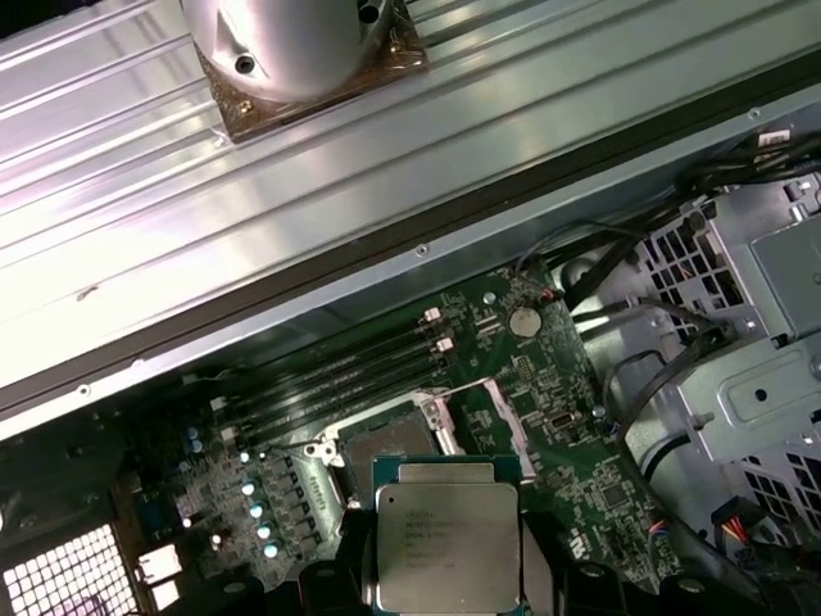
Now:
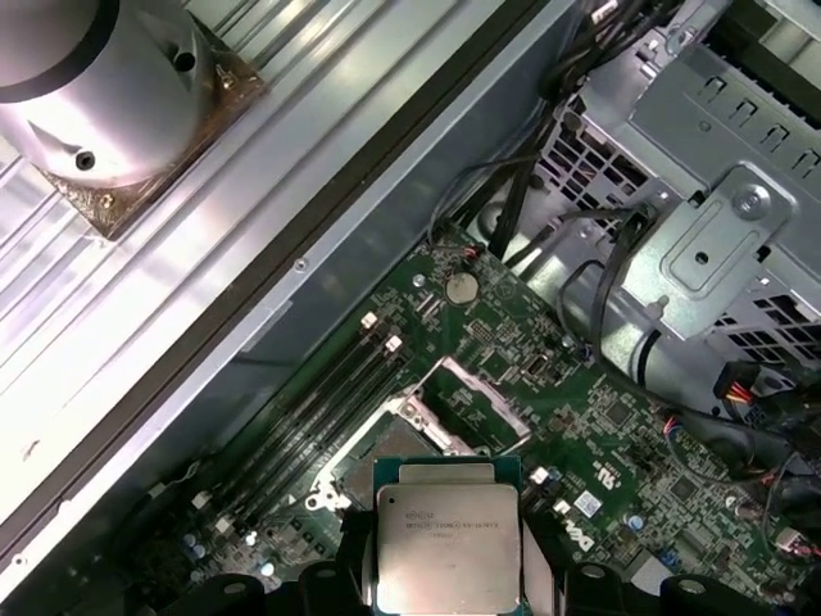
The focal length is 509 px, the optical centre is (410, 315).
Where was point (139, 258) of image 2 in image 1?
[252, 168]
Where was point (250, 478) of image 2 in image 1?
[266, 404]
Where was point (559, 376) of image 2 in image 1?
[577, 439]
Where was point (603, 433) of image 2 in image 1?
[593, 506]
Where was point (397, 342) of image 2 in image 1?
[448, 344]
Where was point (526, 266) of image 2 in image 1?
[589, 328]
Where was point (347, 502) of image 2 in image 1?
[341, 463]
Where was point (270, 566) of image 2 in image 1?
[250, 487]
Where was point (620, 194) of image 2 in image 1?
[707, 303]
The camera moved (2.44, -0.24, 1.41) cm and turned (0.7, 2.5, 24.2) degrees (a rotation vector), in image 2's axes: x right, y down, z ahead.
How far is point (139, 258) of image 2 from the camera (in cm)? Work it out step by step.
Same point in image 1: (252, 168)
Lens distortion: small
Without the rotation = (252, 168) rotated by (-0.7, -2.5, -24.2) degrees = (182, 255)
Disparity in x = 182 - 139 = 43 px
Pixels from centre = 182 - 410 = -228 px
Depth = (focal length * move right - pixels from centre * move ahead) / disparity = (509 * 2.44 - (-228) * 1.41) / 43 = (1241.96 - (-321.48)) / 43 = 1563.44 / 43 = 36.4 cm
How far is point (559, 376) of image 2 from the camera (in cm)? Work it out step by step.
Same point in image 1: (577, 439)
Lens distortion: small
Without the rotation = (577, 439) rotated by (-0.7, -2.5, -24.2) degrees = (590, 370)
Disparity in x = 590 - 559 = 31 px
Pixels from centre = 590 - 410 = 180 px
Depth = (focal length * move right - pixels from centre * move ahead) / disparity = (509 * 2.44 - 180 * 1.41) / 31 = (1241.96 - 253.8) / 31 = 988.16 / 31 = 31.9 cm
